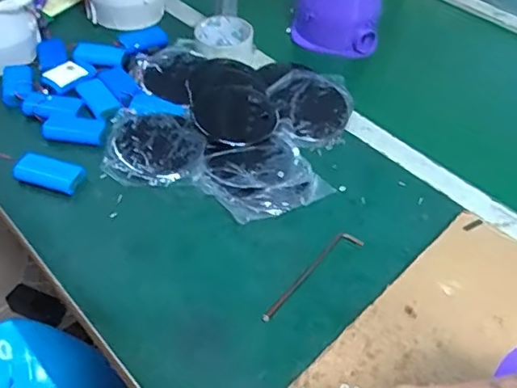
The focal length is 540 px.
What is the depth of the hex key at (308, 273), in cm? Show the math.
Endpoints: (261, 319), (360, 240)
Real span ≈ 12.5 cm
Span in the image = √((360 - 261)² + (319 - 240)²) = 127 px
Distance from the camera = focal length · real span / span in the image = 540 · 12.5 / 127 = 53.1 cm
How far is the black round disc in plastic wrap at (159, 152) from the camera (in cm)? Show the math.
Endpoints: (105, 146), (205, 146)
Real span ≈ 11.8 cm
Span in the image = 205 - 105 = 100 px
Distance from the camera = focal length · real span / span in the image = 540 · 11.8 / 100 = 63.7 cm
